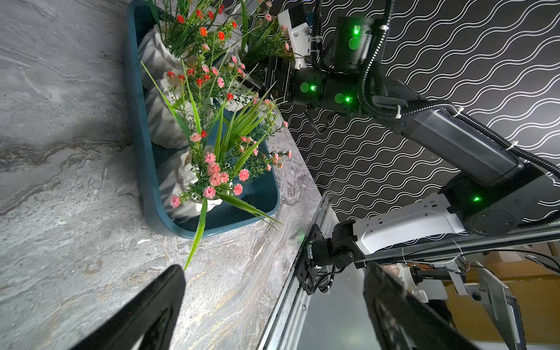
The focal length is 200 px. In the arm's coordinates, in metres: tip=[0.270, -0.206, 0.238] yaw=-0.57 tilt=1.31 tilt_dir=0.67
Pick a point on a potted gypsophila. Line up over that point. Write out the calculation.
Potted gypsophila: at (170, 44)
Going straight down, the gripper lands at: (109, 308)
Offset right in the picture ≈ -0.090 m, ignoring height (the point only appears right of the landing spot because of the viewpoint)
Offset up in the picture ≈ 0.302 m
Picture right, in the arm's axes = (cos(yaw), sin(yaw)) = (cos(-0.57), sin(-0.57)) = (0.842, -0.540)
Picture up, in the arm's axes = (-sin(yaw), cos(yaw)) = (0.540, 0.842)
Move = offset right × picture right + offset up × picture up = -0.090 × (0.842, -0.540) + 0.302 × (0.540, 0.842) = (0.087, 0.303) m
Target = tip + move = (0.270, -0.206) + (0.087, 0.303) = (0.357, 0.097) m
Distance to move = √(0.087² + 0.303²) = 0.315 m
Lined up to begin with (within 0.02 m)? 0.315 ≥ 0.02, so no
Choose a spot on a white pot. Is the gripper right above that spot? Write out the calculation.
White pot: at (176, 171)
Going straight down, the gripper lands at: (109, 308)
Offset right in the picture ≈ -0.012 m, ignoring height (the point only appears right of the landing spot because of the viewpoint)
Offset up in the picture ≈ 0.128 m
Picture right, in the arm's axes = (cos(yaw), sin(yaw)) = (cos(-0.57), sin(-0.57)) = (0.842, -0.540)
Picture up, in the arm's axes = (-sin(yaw), cos(yaw)) = (0.540, 0.842)
Move = offset right × picture right + offset up × picture up = -0.012 × (0.842, -0.540) + 0.128 × (0.540, 0.842) = (0.059, 0.114) m
Target = tip + move = (0.270, -0.206) + (0.059, 0.114) = (0.329, -0.092) m
Distance to move = √(0.059² + 0.114²) = 0.128 m
Lined up (within 0.02 m)? 0.128 ≥ 0.02, so no
